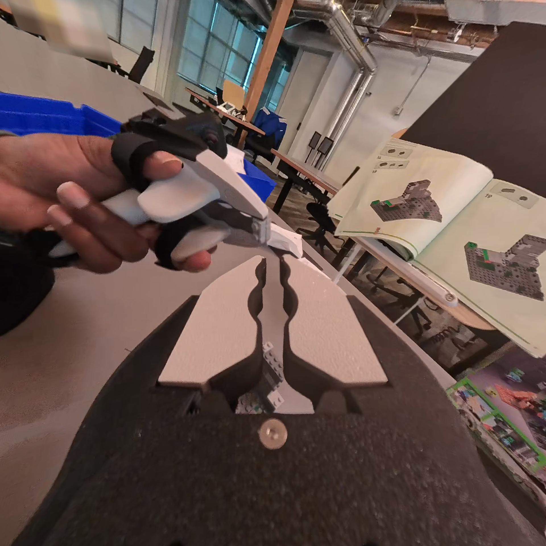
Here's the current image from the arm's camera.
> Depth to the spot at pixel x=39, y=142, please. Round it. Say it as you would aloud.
fourteen centimetres
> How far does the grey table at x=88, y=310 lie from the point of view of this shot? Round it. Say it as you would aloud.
twenty-six centimetres
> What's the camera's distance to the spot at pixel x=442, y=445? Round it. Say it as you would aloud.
five centimetres
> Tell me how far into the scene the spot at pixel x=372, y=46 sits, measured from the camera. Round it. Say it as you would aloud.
four hundred thirty-five centimetres
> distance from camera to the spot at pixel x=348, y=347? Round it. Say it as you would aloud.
seven centimetres
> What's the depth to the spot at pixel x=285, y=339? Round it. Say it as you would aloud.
eight centimetres
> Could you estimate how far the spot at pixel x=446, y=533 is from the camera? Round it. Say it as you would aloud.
four centimetres
